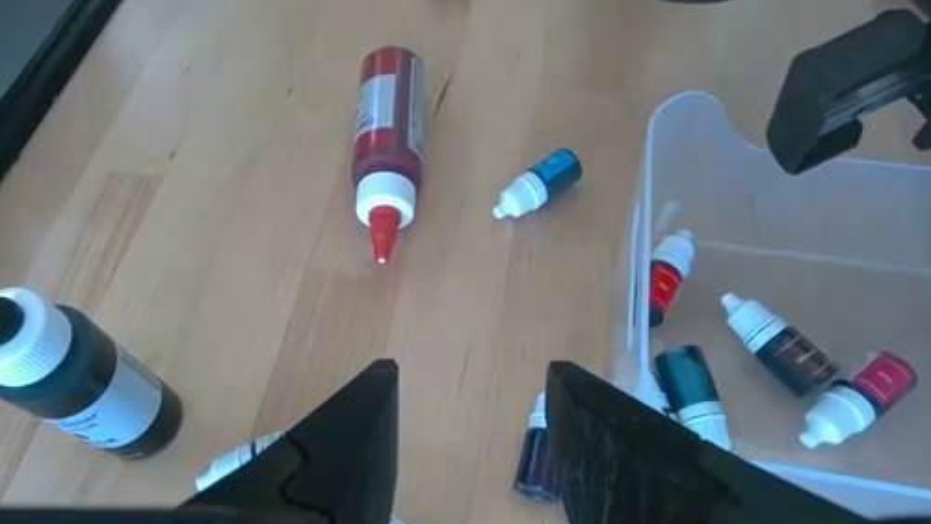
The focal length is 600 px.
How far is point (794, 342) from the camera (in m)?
0.238
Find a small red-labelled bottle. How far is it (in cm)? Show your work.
Location: (389, 125)
Endpoints: (354, 154), (422, 156)
Apparent size = sqrt((422 - 354)^2 + (156 - 154)^2) = 68 px
True size: about 3.3 cm
Distance from the camera = focal length * true size / apparent size = 600 * 3.3 / 68 = 29.1 cm
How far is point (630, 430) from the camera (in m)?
0.080
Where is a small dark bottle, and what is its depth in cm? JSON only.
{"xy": [534, 472], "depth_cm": 22.3}
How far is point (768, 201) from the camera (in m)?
0.268
